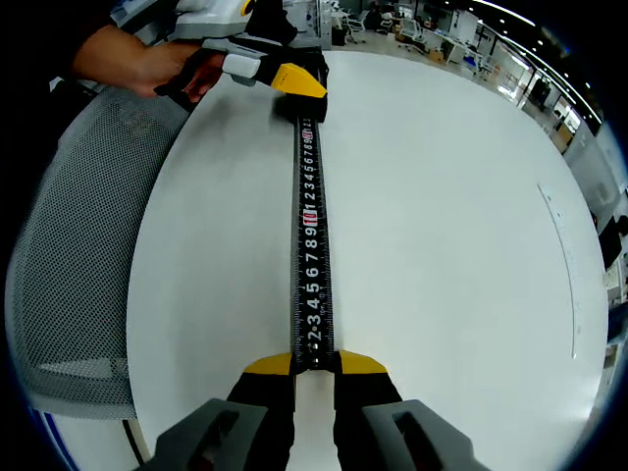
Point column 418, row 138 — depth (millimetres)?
187 mm
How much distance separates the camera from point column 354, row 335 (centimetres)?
12.8 cm
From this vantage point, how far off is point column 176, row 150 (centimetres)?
20.0 cm
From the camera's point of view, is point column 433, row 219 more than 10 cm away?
yes
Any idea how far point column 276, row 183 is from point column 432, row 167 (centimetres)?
15.2 cm
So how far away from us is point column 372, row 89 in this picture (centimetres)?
22.4 cm
